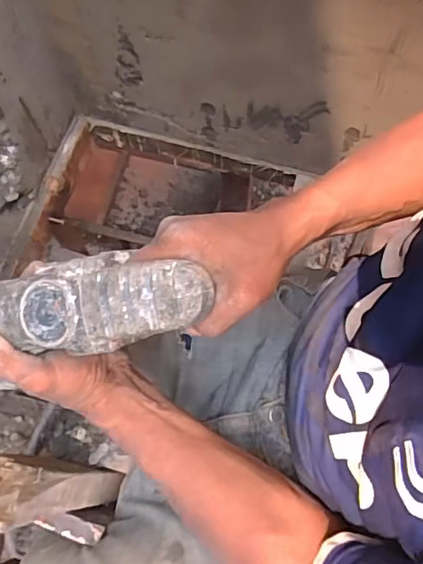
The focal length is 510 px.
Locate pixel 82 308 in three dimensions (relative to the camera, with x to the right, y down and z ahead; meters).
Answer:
(-0.086, 0.016, 0.357)

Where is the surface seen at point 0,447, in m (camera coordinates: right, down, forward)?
(-0.234, 0.182, 0.606)

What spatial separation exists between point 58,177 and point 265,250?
19.96 inches

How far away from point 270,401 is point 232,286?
0.679 ft

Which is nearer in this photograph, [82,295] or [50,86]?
[82,295]

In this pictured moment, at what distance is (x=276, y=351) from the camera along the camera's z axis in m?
0.52

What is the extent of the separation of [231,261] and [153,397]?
0.16 meters

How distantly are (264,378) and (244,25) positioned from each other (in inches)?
14.58

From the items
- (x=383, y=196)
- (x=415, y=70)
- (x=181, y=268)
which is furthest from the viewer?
(x=415, y=70)

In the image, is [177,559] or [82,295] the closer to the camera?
[82,295]

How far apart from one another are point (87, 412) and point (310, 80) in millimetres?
427

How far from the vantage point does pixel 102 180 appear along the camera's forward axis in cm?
203.7

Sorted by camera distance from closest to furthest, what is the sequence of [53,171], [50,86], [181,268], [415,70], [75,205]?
[181,268] → [415,70] → [50,86] → [53,171] → [75,205]

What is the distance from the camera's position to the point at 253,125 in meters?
0.68

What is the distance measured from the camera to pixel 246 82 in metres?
0.61

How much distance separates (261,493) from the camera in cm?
39.9

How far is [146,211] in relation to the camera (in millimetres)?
2050

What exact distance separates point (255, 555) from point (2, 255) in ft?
1.66

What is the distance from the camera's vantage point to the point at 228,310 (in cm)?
34.5

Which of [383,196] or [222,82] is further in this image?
[222,82]

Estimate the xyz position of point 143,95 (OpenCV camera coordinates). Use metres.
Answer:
(-0.092, -0.259, 0.694)

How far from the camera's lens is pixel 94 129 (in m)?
0.80

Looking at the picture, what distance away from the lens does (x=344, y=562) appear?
32.8 centimetres
